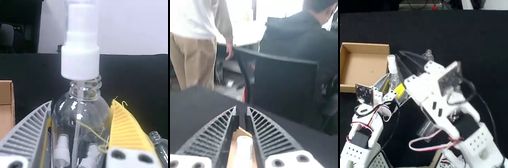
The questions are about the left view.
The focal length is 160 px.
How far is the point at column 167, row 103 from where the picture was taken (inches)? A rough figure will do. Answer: The camera is 18 in from the point at column 167, row 103.
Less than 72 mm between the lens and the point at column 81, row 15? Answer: nope
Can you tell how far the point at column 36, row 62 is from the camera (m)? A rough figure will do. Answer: Somewhere near 0.48 m.
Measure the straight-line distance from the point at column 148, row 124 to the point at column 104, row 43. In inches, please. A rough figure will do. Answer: ~32 in
